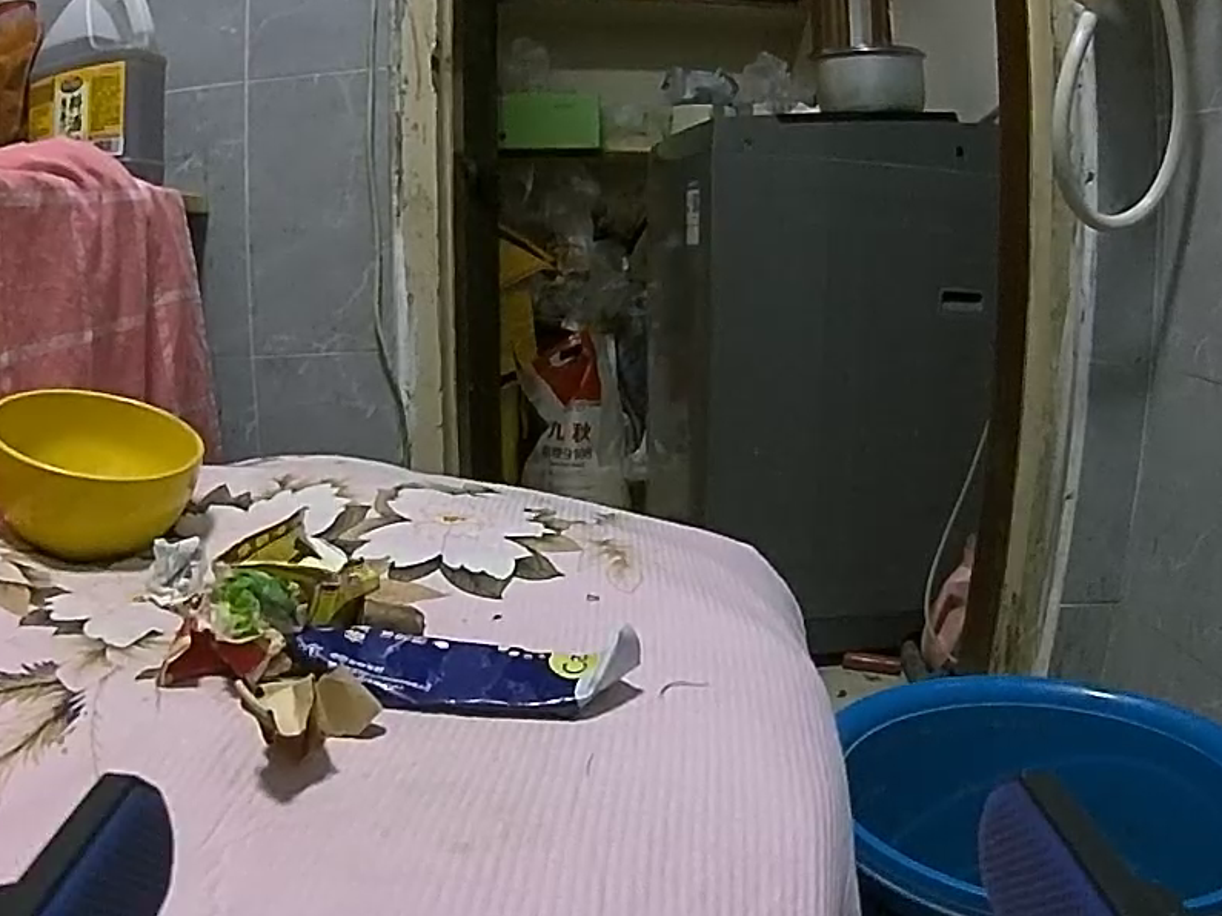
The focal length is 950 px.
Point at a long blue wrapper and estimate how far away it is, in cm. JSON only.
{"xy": [440, 677], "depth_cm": 38.9}
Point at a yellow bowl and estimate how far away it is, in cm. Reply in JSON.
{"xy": [73, 489], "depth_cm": 45.5}
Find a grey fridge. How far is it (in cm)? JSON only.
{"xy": [815, 252], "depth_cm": 128.1}
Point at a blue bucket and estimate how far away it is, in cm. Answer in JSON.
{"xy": [1192, 801], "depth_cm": 44.8}
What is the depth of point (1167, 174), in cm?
79.1
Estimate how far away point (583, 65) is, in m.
2.088
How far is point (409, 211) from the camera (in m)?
0.923
